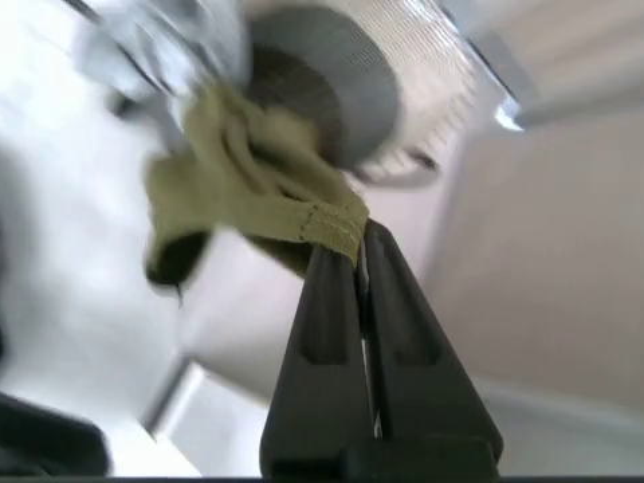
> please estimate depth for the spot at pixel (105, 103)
83.4 centimetres.
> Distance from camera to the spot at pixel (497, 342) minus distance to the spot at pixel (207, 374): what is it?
25.6 centimetres.
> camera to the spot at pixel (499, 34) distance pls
141.2 centimetres.
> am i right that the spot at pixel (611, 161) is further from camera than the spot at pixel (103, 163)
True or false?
True.
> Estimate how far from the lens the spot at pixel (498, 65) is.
151.8 centimetres.
